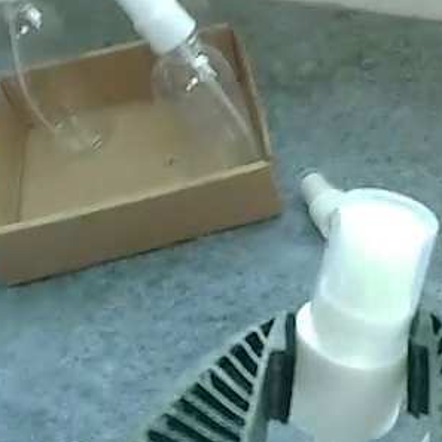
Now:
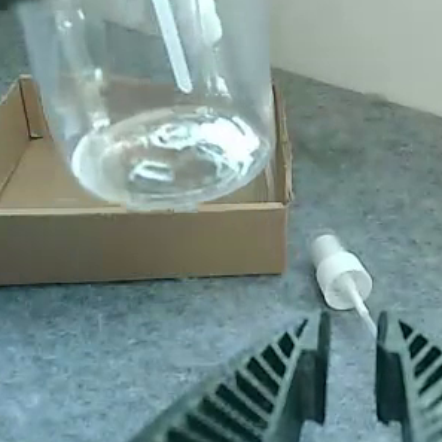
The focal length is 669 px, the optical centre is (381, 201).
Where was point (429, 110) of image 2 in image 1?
[387, 10]
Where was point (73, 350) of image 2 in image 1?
[128, 320]
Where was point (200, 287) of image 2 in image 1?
[215, 242]
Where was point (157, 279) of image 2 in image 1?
[177, 242]
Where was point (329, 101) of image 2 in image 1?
[291, 21]
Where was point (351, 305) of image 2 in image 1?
hidden
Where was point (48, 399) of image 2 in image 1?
[120, 364]
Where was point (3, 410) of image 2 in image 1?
[89, 380]
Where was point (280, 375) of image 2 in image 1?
on the gripper
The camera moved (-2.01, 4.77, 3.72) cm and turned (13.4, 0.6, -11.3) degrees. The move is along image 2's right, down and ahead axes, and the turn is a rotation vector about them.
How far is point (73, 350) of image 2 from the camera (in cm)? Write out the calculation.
Same point in image 1: (128, 320)
Lens distortion: small
With the camera's turn undone = (128, 320) rotated by (-13.4, -0.6, 11.3) degrees = (68, 433)
Parallax in y = 433 - 350 = 83 px
Pixels from centre = 433 - 201 = 232 px
Depth = (focal length * move down - pixels from centre * move ahead) / parallax = (669 * 4.77 - 232 * 3.72) / 83 = (3191.13 - 863.04) / 83 = 2328.09 / 83 = 28.0 cm
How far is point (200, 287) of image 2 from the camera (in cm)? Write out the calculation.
Same point in image 1: (215, 242)
Lens distortion: small
With the camera's turn undone = (215, 242) rotated by (-13.4, -0.6, 11.3) degrees = (180, 367)
Parallax in y = 367 - 287 = 80 px
Pixels from centre = 367 - 201 = 166 px
Depth = (focal length * move down - pixels from centre * move ahead) / parallax = (669 * 4.77 - 166 * 3.72) / 80 = (3191.13 - 617.52) / 80 = 2573.61 / 80 = 32.2 cm
